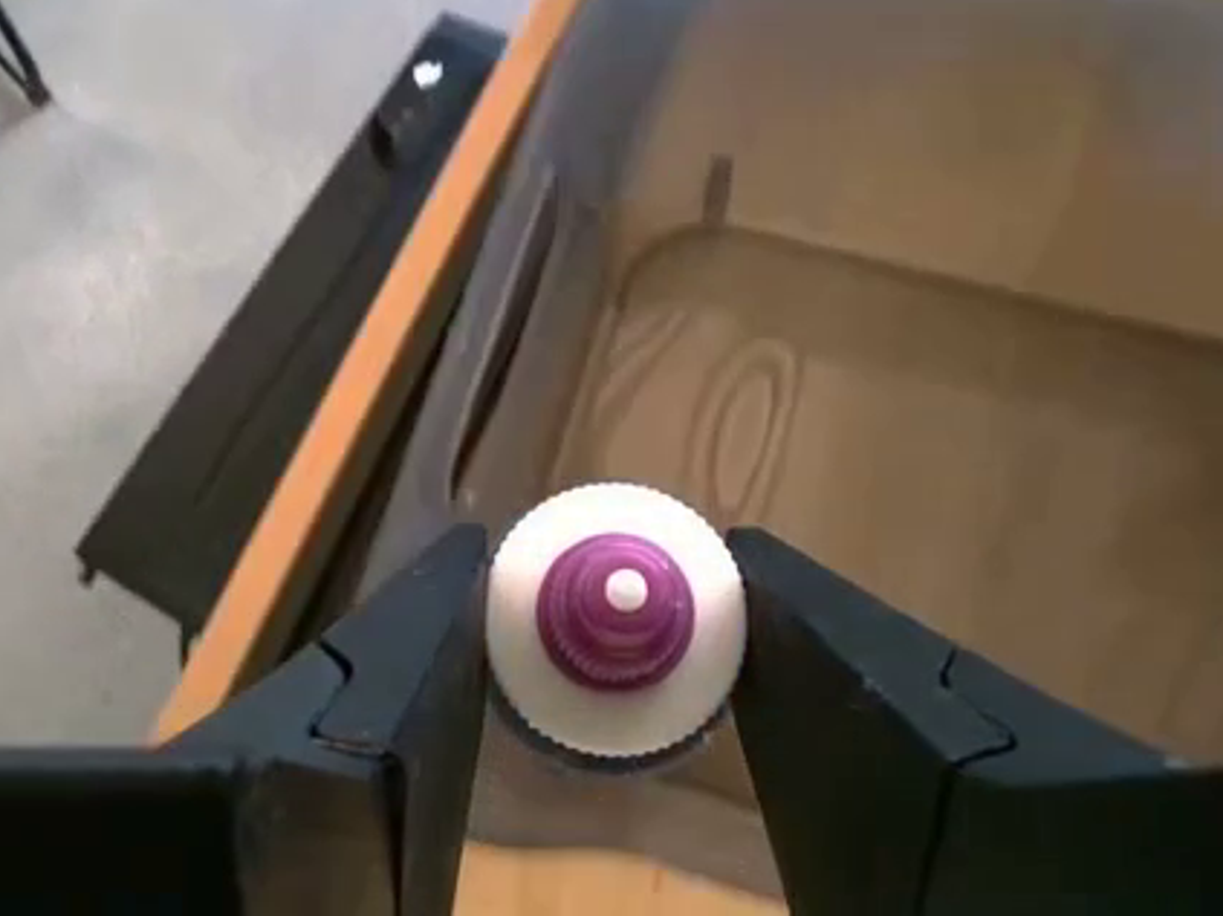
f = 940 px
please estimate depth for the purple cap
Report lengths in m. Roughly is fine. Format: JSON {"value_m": 0.09}
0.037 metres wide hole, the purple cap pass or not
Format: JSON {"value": true}
